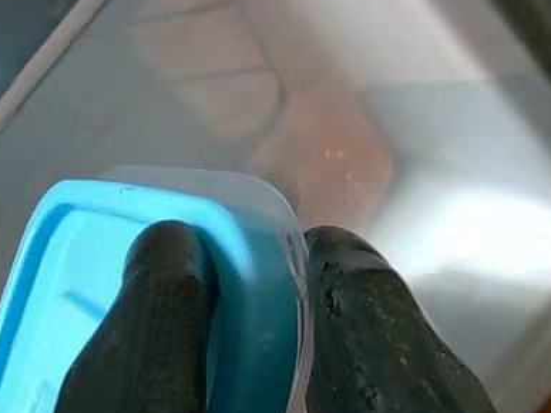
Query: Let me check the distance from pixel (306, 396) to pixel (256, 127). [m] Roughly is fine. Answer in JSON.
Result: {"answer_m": 0.32}
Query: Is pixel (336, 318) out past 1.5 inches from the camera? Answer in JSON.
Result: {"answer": true}
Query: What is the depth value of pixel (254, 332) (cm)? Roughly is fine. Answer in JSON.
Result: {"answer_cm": 8}
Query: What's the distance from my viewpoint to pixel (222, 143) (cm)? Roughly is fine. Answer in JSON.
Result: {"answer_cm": 39}
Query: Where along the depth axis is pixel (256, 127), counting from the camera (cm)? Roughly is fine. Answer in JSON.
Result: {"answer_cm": 39}
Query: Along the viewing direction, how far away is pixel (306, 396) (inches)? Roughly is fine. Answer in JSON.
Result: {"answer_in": 3}
